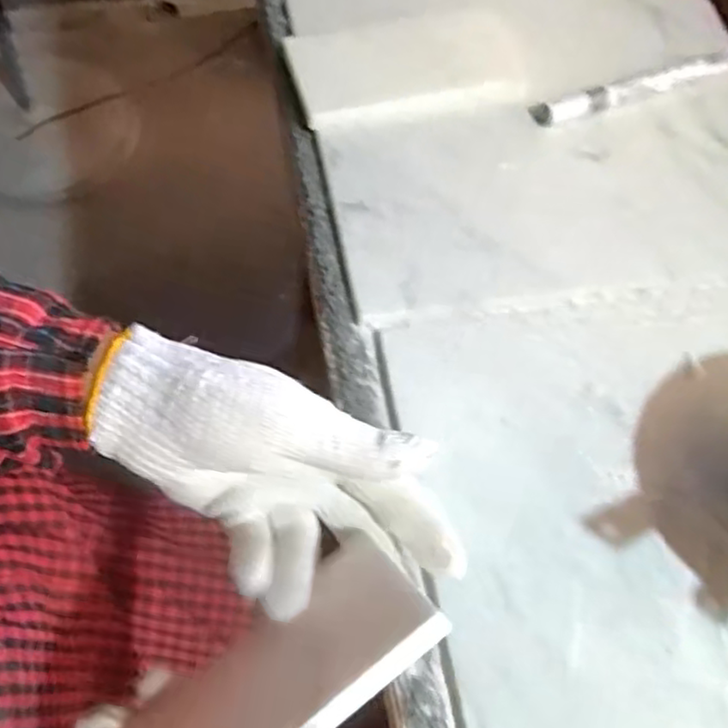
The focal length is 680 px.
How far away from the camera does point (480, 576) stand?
1.119ft

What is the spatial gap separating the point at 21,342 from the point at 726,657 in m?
0.359

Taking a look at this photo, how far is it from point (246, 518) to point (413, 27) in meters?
0.374

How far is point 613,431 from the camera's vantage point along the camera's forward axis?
1.301 ft

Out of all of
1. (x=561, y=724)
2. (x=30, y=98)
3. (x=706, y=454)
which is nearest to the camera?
(x=561, y=724)

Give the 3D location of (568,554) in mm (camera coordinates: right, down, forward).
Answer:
(104, 100, 356)

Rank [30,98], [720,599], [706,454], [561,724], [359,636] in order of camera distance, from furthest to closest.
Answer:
[30,98], [706,454], [720,599], [561,724], [359,636]

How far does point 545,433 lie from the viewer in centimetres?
39.0

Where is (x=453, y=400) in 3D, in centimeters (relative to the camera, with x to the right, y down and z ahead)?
(4.8, 2.3, 39.1)

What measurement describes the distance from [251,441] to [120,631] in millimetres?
227

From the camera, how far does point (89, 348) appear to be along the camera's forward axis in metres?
0.267

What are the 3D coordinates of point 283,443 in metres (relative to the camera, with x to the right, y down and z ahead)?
(-0.031, 0.031, 0.256)

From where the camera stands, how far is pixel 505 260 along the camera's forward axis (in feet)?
1.463

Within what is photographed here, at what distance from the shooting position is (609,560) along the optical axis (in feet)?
1.170

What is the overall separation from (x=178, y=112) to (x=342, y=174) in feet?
4.496

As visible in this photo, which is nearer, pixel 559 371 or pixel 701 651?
pixel 701 651

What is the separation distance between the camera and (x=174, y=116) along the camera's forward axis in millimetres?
1684

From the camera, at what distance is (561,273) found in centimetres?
44.6

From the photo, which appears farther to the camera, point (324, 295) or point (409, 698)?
point (324, 295)

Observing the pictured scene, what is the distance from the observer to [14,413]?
0.867 ft

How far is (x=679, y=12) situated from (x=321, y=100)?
27.9cm

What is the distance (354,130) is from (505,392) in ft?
0.671

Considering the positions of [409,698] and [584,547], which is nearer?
[409,698]
